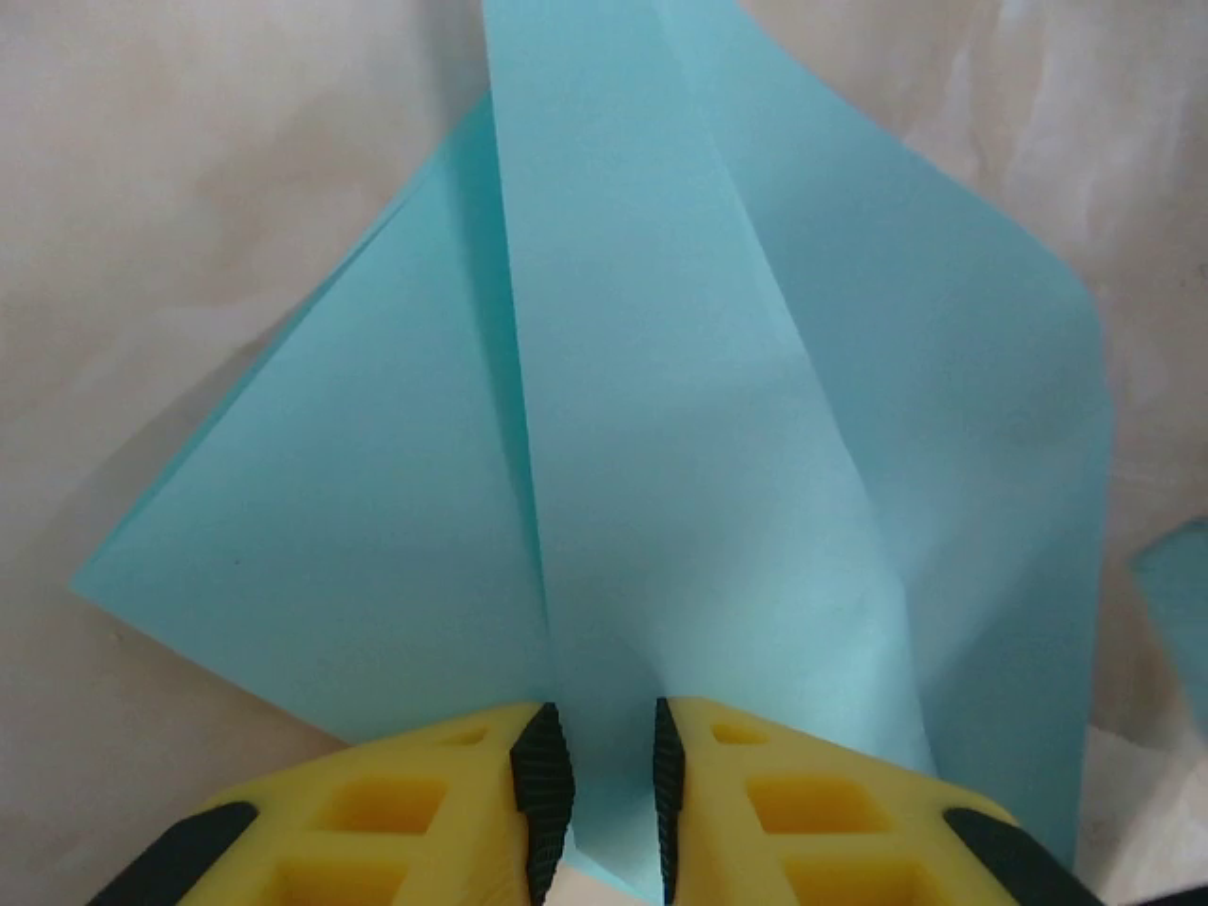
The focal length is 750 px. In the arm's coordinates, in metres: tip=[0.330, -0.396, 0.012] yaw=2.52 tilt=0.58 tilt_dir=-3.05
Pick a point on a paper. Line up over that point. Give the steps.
Paper: at (723, 236)
Where the gripper would land: (598, 730)
Offset right in the picture ≈ 0.015 m
Offset up in the picture ≈ 0.061 m
Picture right, in the arm's axes = (cos(yaw), sin(yaw)) = (cos(2.52), sin(2.52)) = (-0.813, 0.582)
Picture up, in the arm's axes = (-sin(yaw), cos(yaw)) = (-0.582, -0.813)
Move = offset right · picture right + offset up · picture up = 0.015 · (-0.813, 0.582) + 0.061 · (-0.582, -0.813) = (-0.048, -0.041) m
Goal = tip + move = (0.330, -0.396) + (-0.048, -0.041) = (0.282, -0.437) m
Distance to move = √((-0.048)² + (-0.041)²) = 0.063 m
Lined up before moving (within 0.02 m)? 0.063 ≥ 0.02, so no
